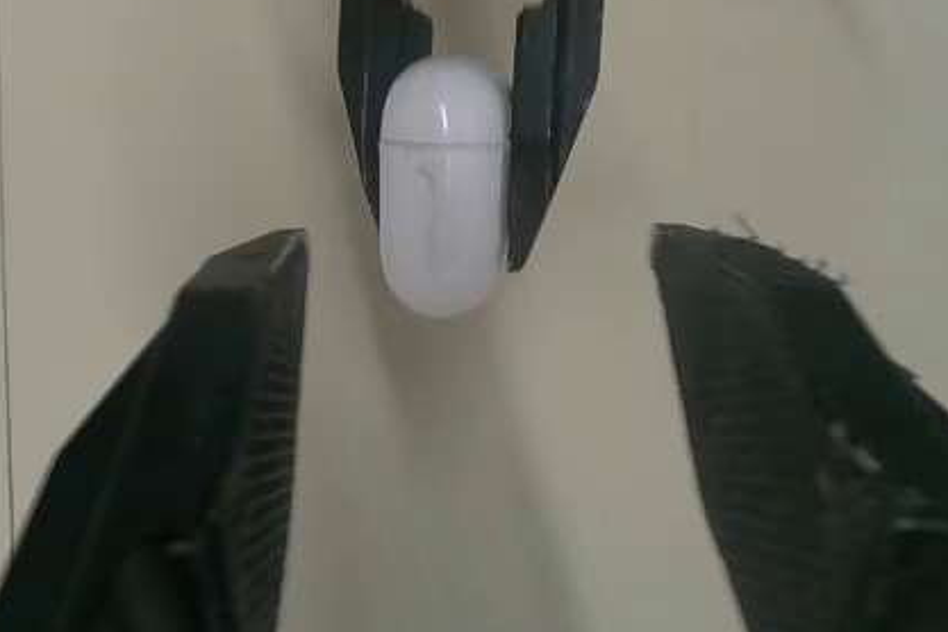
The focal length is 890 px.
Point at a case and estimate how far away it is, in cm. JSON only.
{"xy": [442, 214], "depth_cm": 15.0}
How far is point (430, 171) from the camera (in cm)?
14.9
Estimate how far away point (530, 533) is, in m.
0.222
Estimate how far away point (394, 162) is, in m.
0.152
